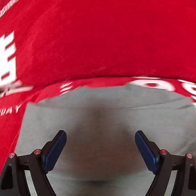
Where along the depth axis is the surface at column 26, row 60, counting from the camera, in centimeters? 26.1 centimeters
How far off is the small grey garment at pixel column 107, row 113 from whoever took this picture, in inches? 8.3 inches
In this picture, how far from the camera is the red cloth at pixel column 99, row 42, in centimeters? 21.4 centimeters
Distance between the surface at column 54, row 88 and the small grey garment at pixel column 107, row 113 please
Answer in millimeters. 221 millimeters
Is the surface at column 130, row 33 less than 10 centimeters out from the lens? nope
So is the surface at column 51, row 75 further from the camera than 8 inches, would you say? yep
